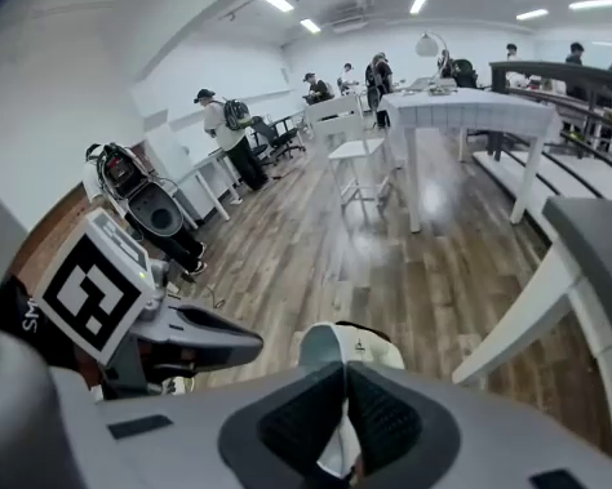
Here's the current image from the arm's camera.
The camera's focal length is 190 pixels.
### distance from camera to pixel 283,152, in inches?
153.0

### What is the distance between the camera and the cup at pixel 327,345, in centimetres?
12.2

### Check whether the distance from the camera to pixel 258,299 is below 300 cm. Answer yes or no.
yes

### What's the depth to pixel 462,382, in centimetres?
41.3

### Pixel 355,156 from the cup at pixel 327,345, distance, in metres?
1.460

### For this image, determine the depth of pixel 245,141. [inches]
105.9

